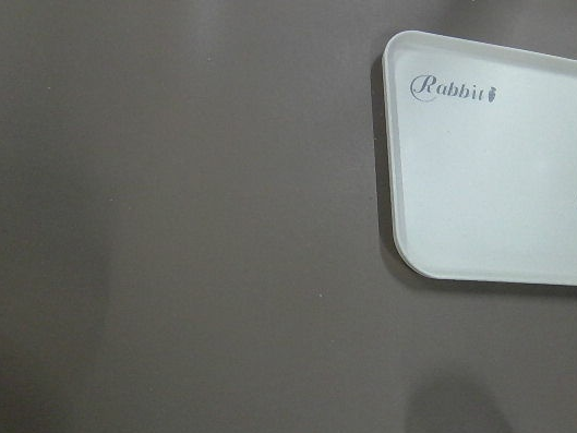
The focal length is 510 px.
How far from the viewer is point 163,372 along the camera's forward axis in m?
0.32

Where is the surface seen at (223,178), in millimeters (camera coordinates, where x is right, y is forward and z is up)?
(-48, 373, 28)

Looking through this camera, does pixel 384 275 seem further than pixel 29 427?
Yes

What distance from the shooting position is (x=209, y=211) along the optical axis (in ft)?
1.19

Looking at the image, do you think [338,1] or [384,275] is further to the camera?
[338,1]

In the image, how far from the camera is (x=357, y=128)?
41.7 cm

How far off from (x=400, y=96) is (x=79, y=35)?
26.2 centimetres

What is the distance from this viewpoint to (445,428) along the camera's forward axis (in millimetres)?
363

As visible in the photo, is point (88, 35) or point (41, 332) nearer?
point (41, 332)

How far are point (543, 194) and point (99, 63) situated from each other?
382 mm

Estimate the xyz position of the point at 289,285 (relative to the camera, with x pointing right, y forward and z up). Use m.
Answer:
(0.001, 0.363, -0.049)

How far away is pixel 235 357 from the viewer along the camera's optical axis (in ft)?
1.11

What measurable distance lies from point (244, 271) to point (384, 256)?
0.358ft

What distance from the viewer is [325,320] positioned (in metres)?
0.36

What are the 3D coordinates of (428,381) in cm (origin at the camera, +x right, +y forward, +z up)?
(10.1, 37.0, -11.9)

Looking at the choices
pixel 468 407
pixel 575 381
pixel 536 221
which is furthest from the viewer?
pixel 536 221

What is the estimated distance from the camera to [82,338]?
12.46 inches

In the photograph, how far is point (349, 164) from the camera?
0.41 meters

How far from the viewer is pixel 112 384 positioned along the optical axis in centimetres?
31.4

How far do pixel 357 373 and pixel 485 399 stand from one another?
0.337 ft

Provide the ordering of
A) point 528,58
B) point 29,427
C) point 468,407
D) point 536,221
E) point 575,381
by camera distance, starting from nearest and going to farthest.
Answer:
1. point 29,427
2. point 468,407
3. point 575,381
4. point 536,221
5. point 528,58

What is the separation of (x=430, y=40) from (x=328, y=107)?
123 mm

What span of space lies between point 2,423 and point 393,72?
385mm
